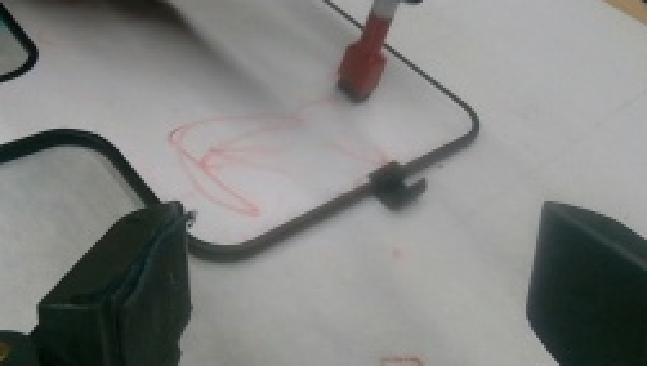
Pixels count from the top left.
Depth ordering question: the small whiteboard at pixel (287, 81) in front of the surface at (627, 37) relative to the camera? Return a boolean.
true
